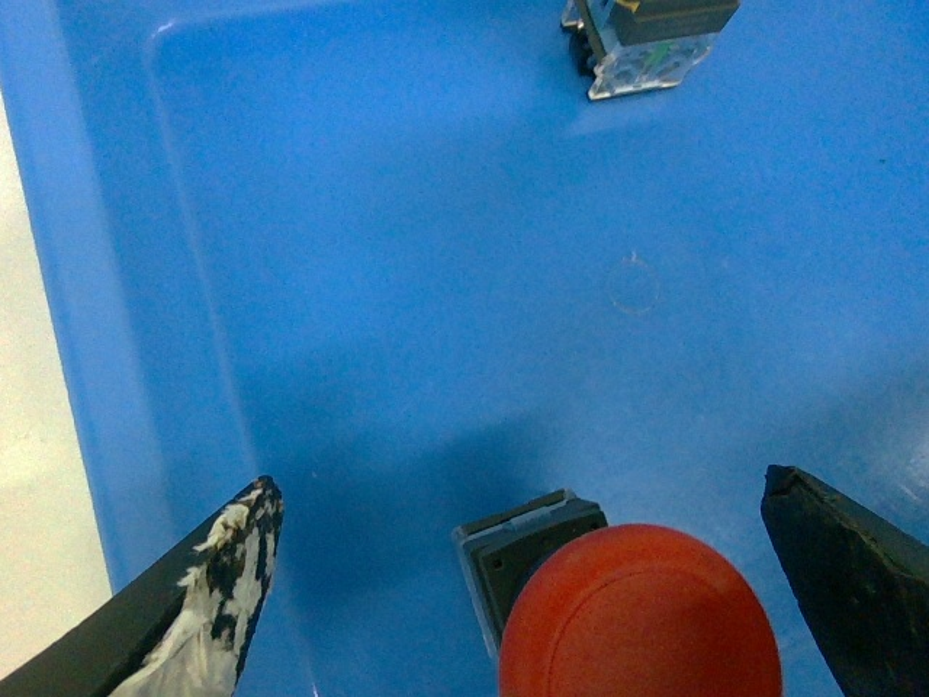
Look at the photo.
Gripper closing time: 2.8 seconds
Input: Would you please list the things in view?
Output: A blue tray, a red push button with a dark base, another small part with a clear section, and two dark gripper fingers are in view.
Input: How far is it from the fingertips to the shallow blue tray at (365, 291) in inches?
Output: 3
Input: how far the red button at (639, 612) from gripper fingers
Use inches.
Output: 1
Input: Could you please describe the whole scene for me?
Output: The camera looks down into a blue tray resting on a pale surface. A red, round-topped button sits between two dark gripper fingers, one of which has a worn whitish patch. Another small part with a clear section lies near the top edge of the view.
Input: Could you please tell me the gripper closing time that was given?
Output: 2.8 seconds
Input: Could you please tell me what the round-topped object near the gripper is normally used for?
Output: Pressing to operate a device
